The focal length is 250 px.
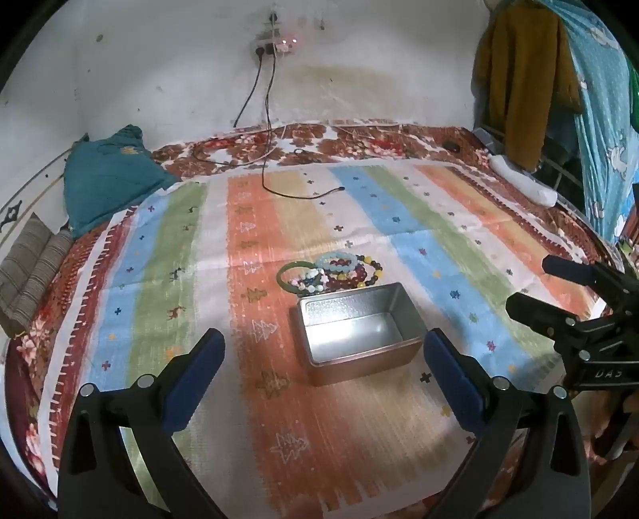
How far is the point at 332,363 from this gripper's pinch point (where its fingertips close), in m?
0.12

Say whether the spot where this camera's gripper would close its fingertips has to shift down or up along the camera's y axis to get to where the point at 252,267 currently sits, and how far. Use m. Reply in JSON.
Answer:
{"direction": "up", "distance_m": 0.028}

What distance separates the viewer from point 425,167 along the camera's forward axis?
830mm

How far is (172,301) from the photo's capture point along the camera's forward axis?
34.7 centimetres

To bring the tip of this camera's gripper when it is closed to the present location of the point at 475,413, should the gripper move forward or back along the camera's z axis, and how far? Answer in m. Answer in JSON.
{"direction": "back", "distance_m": 0.073}

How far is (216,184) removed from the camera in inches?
25.25

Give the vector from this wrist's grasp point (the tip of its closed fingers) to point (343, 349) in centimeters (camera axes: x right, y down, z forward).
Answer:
(2.6, 7.8, 17.7)

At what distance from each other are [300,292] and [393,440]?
9.96 inches

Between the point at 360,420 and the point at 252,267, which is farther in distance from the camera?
the point at 252,267

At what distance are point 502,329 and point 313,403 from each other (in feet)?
1.07

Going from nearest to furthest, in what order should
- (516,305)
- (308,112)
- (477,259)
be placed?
(516,305)
(477,259)
(308,112)

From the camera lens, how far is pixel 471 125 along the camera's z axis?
110.9 cm

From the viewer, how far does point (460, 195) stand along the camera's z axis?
2.268ft

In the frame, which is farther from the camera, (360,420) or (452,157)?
(452,157)

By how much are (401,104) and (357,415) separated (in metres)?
1.26

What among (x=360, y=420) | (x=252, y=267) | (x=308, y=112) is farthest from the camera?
(x=308, y=112)

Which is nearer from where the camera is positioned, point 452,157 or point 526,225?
point 526,225

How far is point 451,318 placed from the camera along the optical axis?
13.64 inches

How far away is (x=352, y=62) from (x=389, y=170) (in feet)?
1.89

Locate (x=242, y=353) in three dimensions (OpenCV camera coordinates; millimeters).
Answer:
(-105, 117, 291)

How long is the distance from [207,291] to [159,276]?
0.12 meters

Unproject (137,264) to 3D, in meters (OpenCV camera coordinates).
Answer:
(-0.385, 0.003, 0.401)

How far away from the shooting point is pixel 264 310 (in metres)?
0.35

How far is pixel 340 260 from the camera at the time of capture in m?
0.44

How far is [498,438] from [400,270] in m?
0.39

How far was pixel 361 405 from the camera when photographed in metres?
0.25

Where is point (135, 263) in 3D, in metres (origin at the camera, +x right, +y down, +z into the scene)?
(-0.396, -0.001, 0.405)
